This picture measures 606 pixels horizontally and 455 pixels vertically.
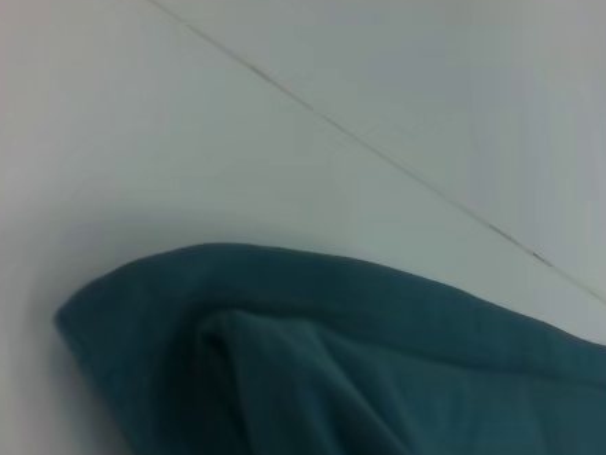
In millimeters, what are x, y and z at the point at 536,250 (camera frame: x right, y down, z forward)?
(111, 11, 407)

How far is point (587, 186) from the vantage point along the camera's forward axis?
0.494 metres

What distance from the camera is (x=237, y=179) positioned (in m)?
0.274

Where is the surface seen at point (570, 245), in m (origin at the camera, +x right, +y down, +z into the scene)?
(0.136, 0.010, 0.438)

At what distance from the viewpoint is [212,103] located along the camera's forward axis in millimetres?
284

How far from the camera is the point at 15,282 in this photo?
0.651 feet

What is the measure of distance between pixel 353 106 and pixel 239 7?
62 mm

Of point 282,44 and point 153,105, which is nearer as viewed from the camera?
point 153,105

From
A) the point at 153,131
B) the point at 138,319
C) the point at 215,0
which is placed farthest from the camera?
the point at 215,0

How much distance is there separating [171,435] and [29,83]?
4.13 inches

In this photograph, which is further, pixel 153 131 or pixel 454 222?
pixel 454 222

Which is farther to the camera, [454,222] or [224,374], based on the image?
[454,222]

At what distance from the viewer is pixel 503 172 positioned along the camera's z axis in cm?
42.3

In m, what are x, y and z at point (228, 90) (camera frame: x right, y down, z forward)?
(-0.026, -0.048, 0.295)

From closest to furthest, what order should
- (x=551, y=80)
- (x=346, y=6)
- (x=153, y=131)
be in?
(x=153, y=131) → (x=346, y=6) → (x=551, y=80)

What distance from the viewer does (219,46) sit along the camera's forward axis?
0.304 meters

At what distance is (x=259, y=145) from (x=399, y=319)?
7.9 centimetres

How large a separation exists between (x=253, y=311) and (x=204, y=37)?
4.28 inches

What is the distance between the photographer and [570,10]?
0.637 meters

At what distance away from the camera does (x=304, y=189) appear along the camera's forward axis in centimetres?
29.7

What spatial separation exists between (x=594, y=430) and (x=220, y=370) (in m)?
0.206

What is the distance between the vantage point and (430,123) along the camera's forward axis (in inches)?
15.51

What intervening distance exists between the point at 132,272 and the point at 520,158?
282 millimetres
